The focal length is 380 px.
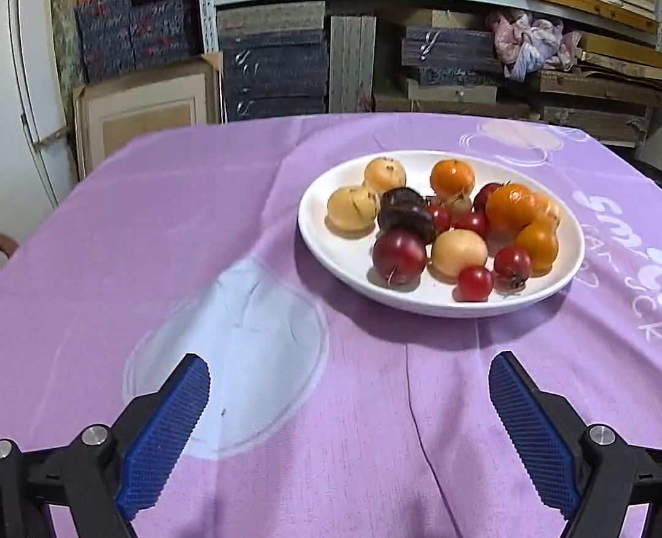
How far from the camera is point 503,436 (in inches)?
7.40

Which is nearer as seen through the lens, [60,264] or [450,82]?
[60,264]

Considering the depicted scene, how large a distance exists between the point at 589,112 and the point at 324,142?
1.283 meters

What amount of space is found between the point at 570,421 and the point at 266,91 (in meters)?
1.446

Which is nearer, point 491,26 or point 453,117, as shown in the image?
point 453,117

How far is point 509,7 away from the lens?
1.032 meters

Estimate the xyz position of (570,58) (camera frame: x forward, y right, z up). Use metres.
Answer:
(1.037, 0.887, 0.783)

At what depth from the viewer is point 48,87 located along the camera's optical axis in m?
1.050

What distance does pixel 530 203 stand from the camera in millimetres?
280

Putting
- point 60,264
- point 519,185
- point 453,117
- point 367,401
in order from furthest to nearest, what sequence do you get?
point 453,117
point 60,264
point 519,185
point 367,401

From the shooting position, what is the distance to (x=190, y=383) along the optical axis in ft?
0.322

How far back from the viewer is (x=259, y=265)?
30.4 cm

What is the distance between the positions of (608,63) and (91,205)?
1.658 m

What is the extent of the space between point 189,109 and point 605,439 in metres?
1.415

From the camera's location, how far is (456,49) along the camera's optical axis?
1159 millimetres

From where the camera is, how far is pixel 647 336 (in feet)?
0.751

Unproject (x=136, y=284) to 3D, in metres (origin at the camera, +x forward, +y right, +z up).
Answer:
(0.313, -0.178, -0.015)

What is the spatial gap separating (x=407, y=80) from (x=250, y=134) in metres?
0.909

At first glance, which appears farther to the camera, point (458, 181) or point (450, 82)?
point (450, 82)

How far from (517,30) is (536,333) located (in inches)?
53.38

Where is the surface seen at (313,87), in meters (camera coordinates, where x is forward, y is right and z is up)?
(1.294, -0.070, 0.674)

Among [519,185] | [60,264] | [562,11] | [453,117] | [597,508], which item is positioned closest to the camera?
[597,508]

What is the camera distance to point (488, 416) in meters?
0.201
